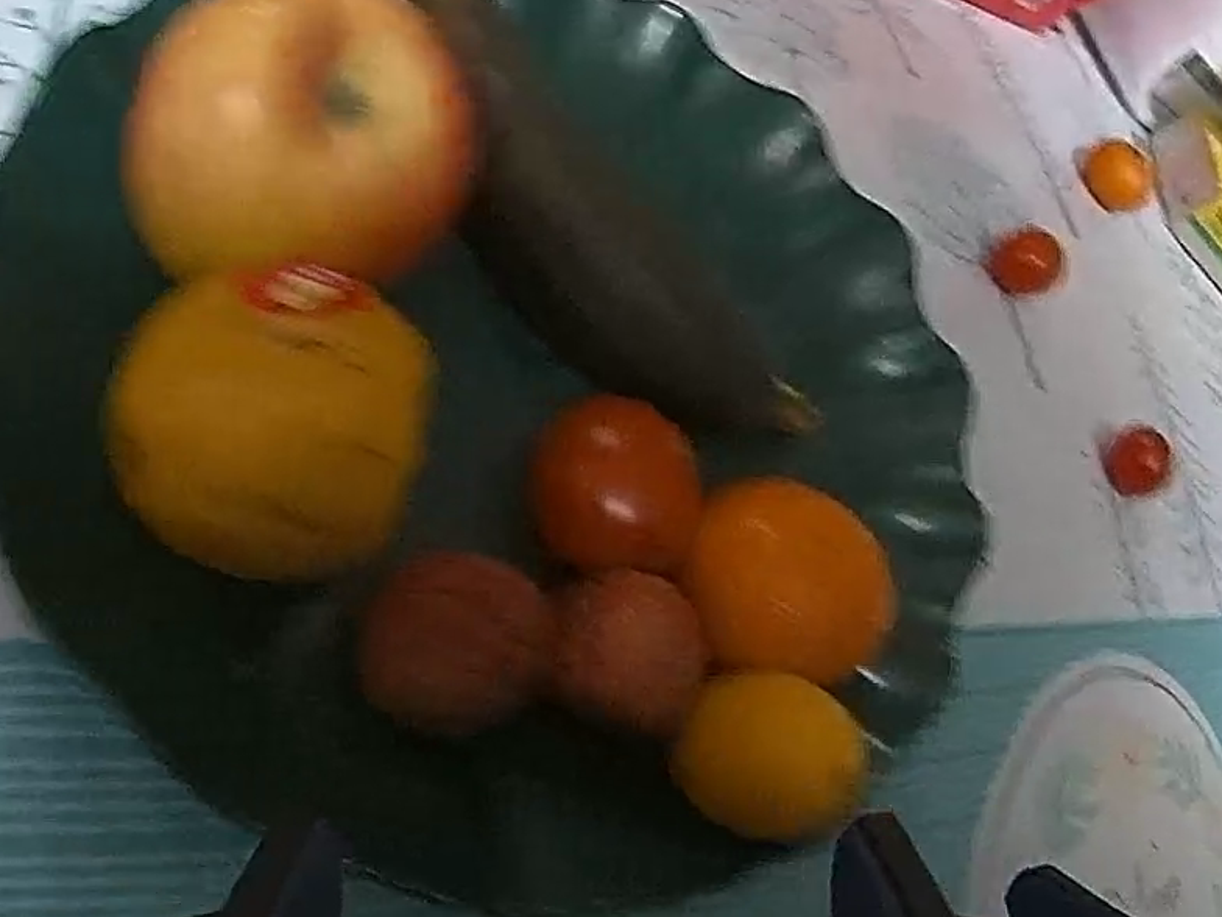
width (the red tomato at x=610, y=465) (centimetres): 3.3
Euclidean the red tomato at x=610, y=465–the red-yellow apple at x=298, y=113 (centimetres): 8.5
